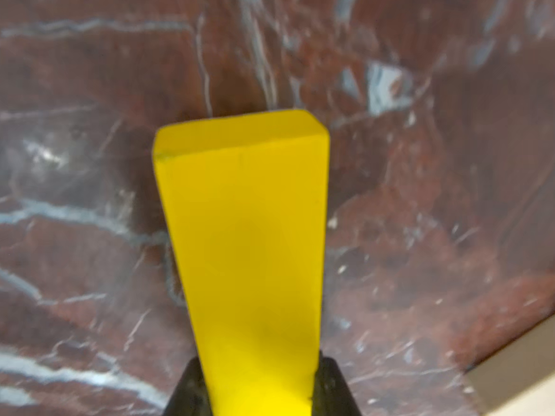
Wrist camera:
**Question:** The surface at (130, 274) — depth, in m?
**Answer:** 0.083 meters.

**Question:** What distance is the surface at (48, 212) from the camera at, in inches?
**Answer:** It's roughly 2.8 inches from the lens.

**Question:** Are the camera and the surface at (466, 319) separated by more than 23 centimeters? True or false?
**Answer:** False.

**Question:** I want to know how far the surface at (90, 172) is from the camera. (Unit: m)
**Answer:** Estimated at 0.068 meters.

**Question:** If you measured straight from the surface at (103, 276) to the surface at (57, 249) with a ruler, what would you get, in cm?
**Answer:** Just about 1.3 centimeters.

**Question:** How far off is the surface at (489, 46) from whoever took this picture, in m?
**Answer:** It's 0.069 meters away.

